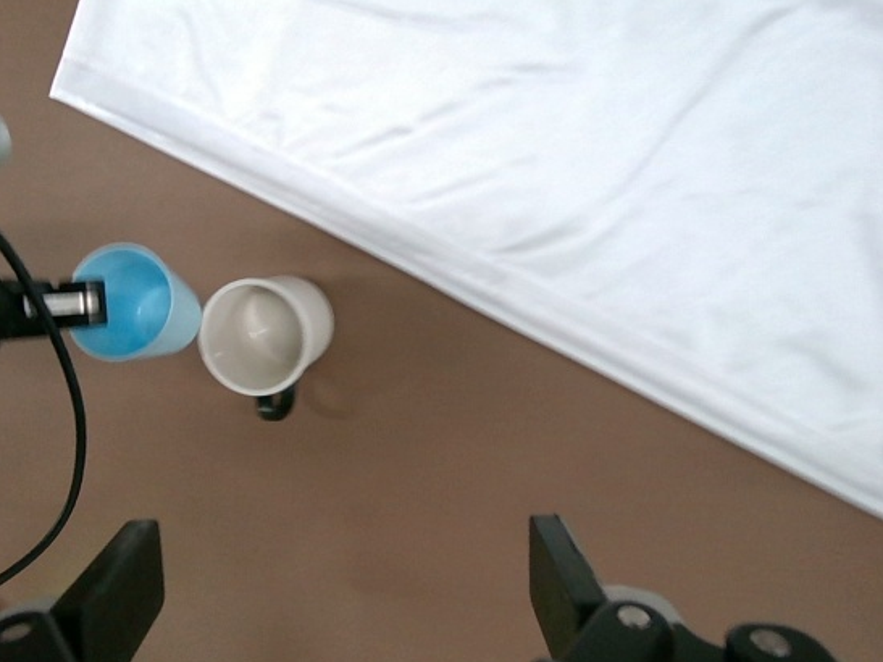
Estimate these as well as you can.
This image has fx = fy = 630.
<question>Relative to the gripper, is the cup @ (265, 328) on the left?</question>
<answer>yep</answer>
